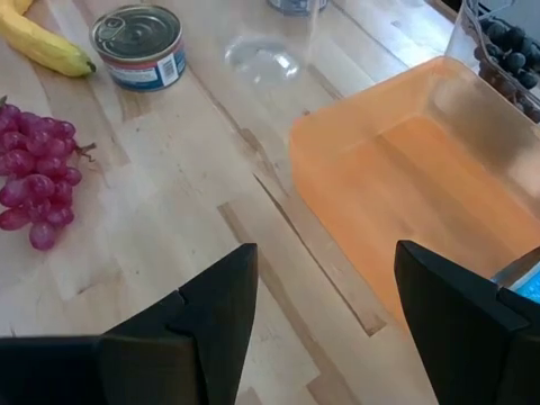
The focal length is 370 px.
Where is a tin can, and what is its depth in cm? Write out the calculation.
Position in the image: (137, 43)
Opposite edges: (99, 53), (182, 42)
Size in the image = sqrt((182 - 99)^2 + (53 - 42)^2) = 84 px
Actual size: about 7.7 cm
Distance from the camera = focal length * actual size / size in the image = 370 * 7.7 / 84 = 33.9 cm
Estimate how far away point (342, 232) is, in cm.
30.7
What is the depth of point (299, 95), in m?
0.387
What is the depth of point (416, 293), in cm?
9.5
